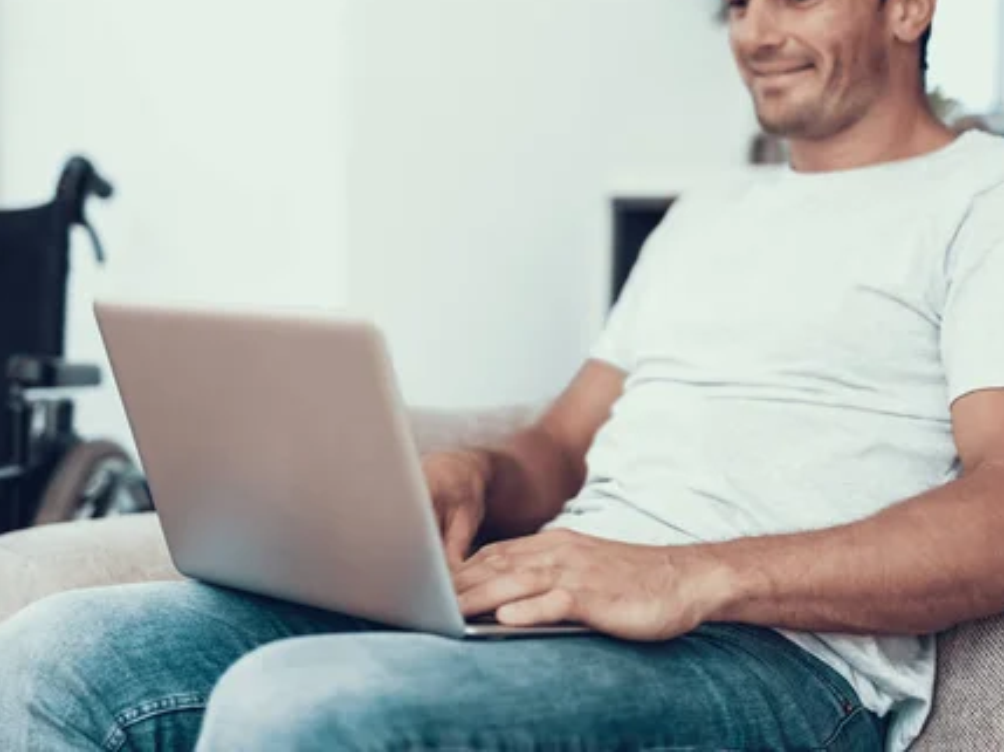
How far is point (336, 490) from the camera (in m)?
2.188
